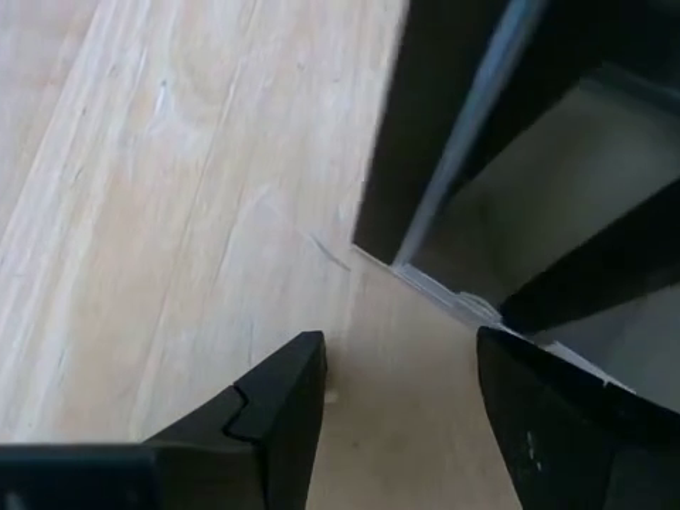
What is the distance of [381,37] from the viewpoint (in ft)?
0.429

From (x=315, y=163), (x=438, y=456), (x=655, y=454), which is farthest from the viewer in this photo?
(x=315, y=163)

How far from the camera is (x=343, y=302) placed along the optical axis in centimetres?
11.1

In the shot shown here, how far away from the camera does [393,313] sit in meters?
0.110

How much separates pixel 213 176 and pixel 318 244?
1.32 inches

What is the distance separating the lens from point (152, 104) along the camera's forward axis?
0.420 feet

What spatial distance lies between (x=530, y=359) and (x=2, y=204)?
133 millimetres

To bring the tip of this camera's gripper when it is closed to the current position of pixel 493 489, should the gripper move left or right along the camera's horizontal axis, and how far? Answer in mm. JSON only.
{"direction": "right", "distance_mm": 20}

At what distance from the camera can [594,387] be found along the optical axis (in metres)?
0.071

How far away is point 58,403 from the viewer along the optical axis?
106 mm

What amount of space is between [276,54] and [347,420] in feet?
0.328

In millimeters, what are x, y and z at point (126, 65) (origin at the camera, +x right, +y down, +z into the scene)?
(-60, -53, 132)

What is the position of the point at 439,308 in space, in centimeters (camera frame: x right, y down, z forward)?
(2.4, 1.3, 11.0)

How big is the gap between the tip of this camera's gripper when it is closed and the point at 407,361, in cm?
0.5

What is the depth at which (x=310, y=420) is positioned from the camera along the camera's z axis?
0.284ft

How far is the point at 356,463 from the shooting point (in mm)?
102

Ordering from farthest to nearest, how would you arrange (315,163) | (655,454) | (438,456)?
(315,163)
(438,456)
(655,454)

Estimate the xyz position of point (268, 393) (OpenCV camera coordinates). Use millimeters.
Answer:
(-11, 22, 72)

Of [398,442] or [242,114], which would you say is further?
[242,114]

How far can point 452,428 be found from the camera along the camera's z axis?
0.103m

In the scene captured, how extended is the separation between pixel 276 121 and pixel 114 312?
0.210 feet

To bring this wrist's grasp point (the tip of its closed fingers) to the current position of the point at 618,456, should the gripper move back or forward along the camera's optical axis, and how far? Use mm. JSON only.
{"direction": "back", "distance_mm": 53}

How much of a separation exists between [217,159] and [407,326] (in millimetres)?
66

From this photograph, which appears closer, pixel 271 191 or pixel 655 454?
pixel 655 454

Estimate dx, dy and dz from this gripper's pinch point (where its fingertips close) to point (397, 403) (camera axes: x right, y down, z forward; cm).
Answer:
(-0.1, 1.4, -0.4)

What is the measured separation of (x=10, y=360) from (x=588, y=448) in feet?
0.400
